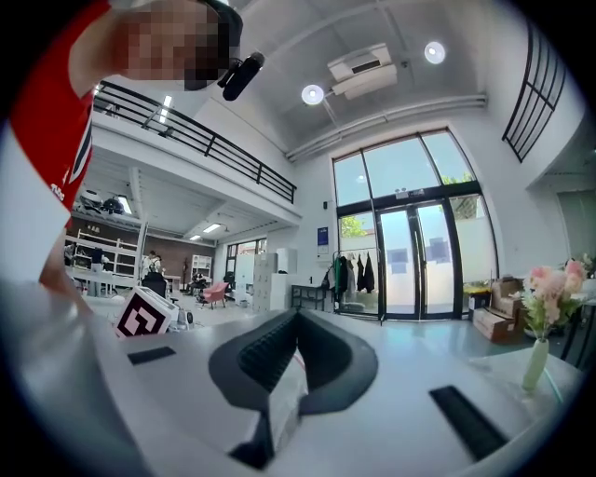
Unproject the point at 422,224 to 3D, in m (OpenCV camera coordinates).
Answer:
(2.583, -0.293, 2.398)

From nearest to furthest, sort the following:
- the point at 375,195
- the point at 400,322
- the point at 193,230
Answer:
the point at 400,322, the point at 375,195, the point at 193,230

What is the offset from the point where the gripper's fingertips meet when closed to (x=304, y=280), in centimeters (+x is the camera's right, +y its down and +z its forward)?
(13.7, 102.5, 331.4)

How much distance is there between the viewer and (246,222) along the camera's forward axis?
4.347 metres

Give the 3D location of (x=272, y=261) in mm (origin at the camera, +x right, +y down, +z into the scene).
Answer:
(-737, 631, 3701)

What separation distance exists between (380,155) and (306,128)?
100.77 inches

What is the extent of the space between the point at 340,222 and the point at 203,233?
471.3 centimetres

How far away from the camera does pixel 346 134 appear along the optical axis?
3243mm

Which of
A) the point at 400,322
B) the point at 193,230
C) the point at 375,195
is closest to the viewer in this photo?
the point at 400,322

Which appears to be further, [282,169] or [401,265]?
[282,169]

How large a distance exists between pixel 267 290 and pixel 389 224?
341.9 cm

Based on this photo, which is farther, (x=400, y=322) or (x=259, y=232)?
(x=259, y=232)

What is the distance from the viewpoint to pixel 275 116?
3548 mm

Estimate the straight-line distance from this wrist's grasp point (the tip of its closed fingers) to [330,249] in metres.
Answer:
3.184

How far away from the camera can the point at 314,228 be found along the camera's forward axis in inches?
140.70

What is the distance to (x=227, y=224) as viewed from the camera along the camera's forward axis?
14.708 ft

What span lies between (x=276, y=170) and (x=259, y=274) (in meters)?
3.014

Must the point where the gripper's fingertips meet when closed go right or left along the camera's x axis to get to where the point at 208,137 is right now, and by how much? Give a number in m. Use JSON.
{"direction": "left", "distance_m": 1.869}

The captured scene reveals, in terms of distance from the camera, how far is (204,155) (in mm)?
2111

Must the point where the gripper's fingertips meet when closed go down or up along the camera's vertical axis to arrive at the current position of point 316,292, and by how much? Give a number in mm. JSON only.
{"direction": "down", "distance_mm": 1129}

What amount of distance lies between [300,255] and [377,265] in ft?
6.194

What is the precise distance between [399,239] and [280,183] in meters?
3.290

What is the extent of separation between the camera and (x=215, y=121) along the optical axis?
2.471 meters

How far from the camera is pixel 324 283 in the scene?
9.479ft

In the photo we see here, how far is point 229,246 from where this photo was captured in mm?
6140

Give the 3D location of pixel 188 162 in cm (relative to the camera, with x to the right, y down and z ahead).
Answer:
(-186.6, -126.6, 182.1)

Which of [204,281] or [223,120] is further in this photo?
[204,281]
